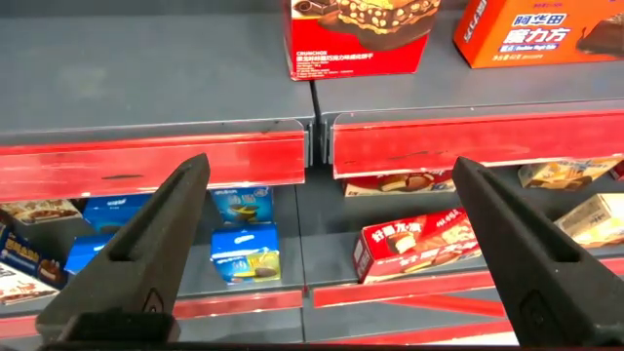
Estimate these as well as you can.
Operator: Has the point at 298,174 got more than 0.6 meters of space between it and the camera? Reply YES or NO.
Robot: NO
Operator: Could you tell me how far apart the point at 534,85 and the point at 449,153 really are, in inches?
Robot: roughly 4 inches
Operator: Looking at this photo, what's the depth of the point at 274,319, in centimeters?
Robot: roughly 62 centimeters
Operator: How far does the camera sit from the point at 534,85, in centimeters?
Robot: roughly 25 centimeters
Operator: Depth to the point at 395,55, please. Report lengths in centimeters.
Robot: roughly 24 centimeters
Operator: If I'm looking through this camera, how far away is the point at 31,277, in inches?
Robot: roughly 19 inches
